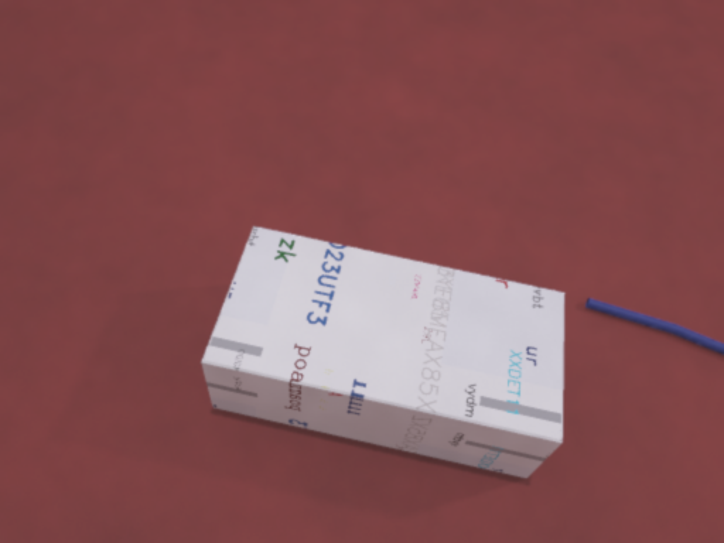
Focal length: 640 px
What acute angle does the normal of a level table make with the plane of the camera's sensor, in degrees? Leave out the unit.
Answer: 55
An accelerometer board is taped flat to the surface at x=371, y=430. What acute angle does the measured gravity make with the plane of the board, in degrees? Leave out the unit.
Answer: 0
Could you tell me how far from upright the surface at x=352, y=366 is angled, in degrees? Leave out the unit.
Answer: 90
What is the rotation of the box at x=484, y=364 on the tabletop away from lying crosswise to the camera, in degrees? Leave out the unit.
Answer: 11
